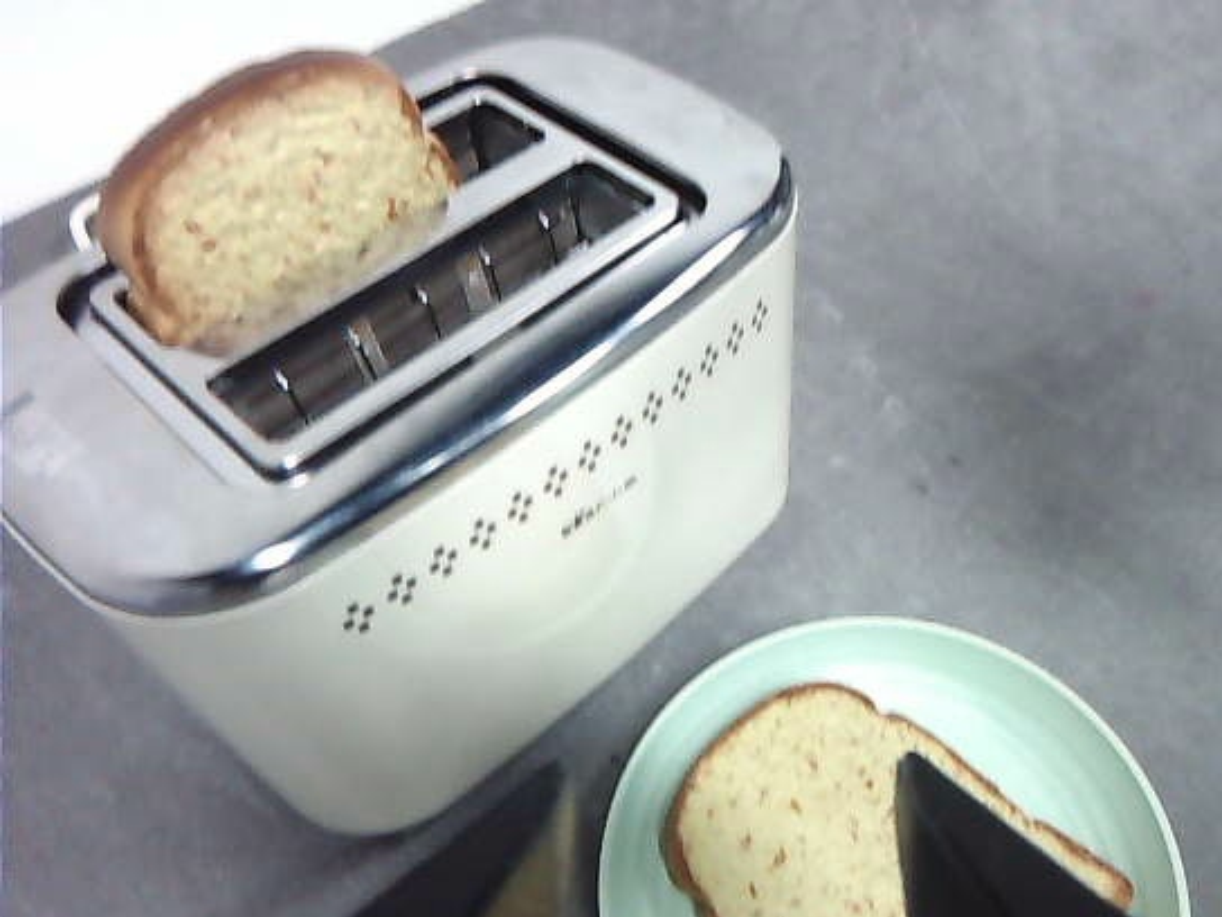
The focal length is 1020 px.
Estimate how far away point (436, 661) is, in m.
0.312
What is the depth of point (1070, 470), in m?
0.493
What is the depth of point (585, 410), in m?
0.294
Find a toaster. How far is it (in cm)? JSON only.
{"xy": [391, 529], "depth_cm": 26.4}
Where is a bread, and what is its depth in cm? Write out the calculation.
Location: (297, 174)
Opposite edges: (128, 287), (410, 98)
Size in pixels = √((410 − 128)² + (287 − 98)²) = 339 px
True size ≈ 10.0 cm
Depth = focal length × true size / size in pixels = 1020 × 10.0 / 339 = 30.1 cm
